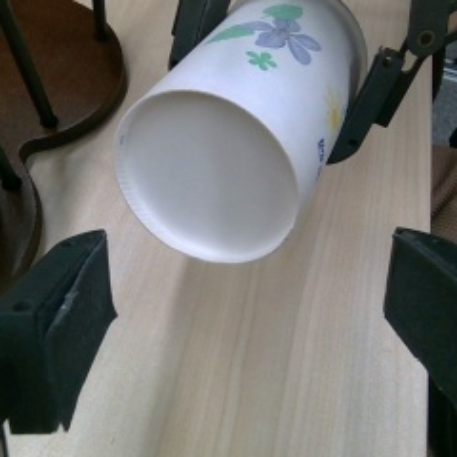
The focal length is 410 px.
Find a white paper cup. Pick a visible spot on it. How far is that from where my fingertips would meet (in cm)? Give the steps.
Where the fingertips would meet: pixel (245, 256), depth ≈ 11.4 cm
White paper cup: pixel (227, 134), depth ≈ 10.1 cm
Ahead = object depth - fingertip depth = 10.1 - 11.4 = -1.3 cm
Right of the fingertips ≈ -0.5 cm
Down from the fingertips ≈ -3.1 cm
Straight-line distance = sqrt(ahead^2 + right^2 + down^2) = sqrt((-1.3)^2 + (-0.5)^2 + (-3.1)^2) = 3.4 cm
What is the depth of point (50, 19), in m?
0.232
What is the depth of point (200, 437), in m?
0.161
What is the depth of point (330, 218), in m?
0.209
